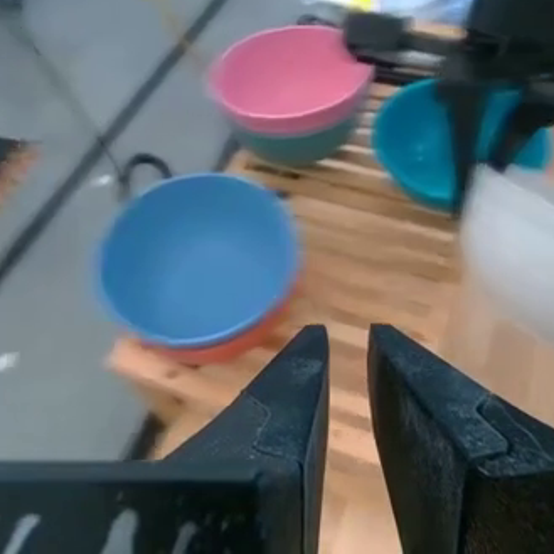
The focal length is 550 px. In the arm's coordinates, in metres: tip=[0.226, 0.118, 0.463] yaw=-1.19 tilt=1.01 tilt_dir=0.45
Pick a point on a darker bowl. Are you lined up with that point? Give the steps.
Darker bowl: pixel (312, 145)
Where the gripper would land if lowered straight down: below the image
Offset right in the image ≈ -0.031 m
Offset up in the image ≈ 0.329 m
Image right, in the arm's axes = (cos(yaw), sin(yaw)) = (cos(-1.19), sin(-1.19)) = (0.372, -0.928)
Image up, in the arm's axes = (-sin(yaw), cos(yaw)) = (0.928, 0.372)
Move = offset right × image right + offset up × image up = -0.031 × (0.372, -0.928) + 0.329 × (0.928, 0.372) = (0.294, 0.151) m
Target = tip + move = (0.226, 0.118) + (0.294, 0.151) = (0.520, 0.269) m
Length of the move = √(0.294² + 0.151²) = 0.331 m
Lined up (within 0.02 m)? 0.331 ≥ 0.02, so no
